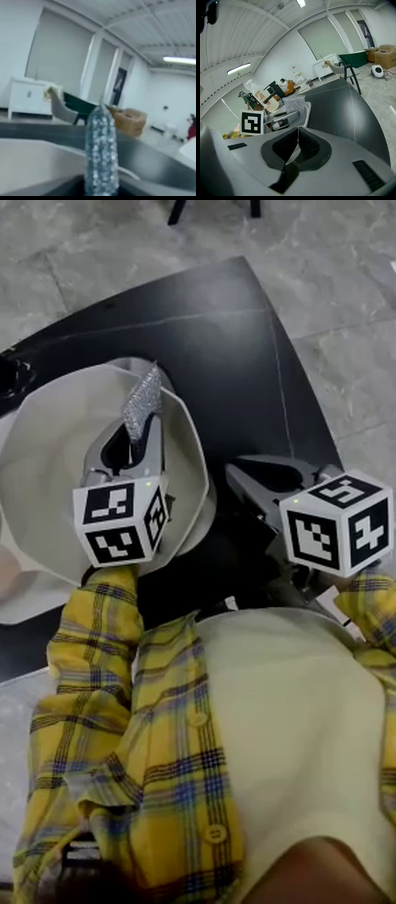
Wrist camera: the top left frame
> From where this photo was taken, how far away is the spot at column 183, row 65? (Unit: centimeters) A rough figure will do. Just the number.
399
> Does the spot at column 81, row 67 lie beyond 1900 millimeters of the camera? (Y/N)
Y
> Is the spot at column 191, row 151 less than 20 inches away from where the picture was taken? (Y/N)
N
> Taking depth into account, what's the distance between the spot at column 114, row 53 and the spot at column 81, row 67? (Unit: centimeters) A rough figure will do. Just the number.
131
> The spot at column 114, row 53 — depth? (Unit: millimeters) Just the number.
3924
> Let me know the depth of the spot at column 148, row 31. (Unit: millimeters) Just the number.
3056
